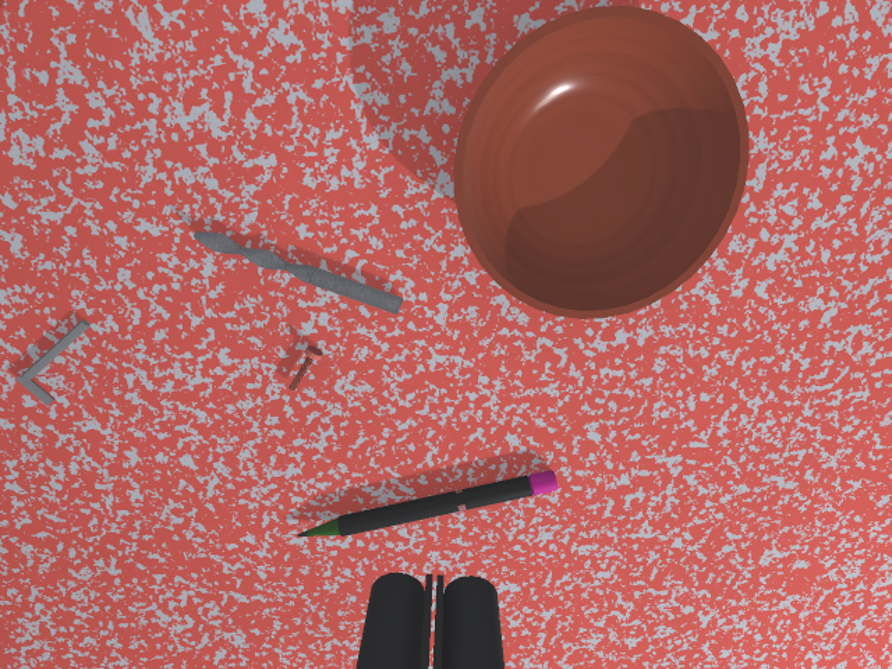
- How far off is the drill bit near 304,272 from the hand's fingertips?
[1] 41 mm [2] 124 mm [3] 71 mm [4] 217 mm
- 2
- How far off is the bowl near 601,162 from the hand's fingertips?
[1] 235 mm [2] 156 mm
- 2
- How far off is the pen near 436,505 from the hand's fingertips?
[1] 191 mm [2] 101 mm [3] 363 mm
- 2
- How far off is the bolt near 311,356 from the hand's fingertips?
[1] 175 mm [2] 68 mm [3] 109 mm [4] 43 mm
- 3
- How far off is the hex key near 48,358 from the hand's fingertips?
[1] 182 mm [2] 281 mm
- 1
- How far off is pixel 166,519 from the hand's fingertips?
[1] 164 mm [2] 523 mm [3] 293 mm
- 1
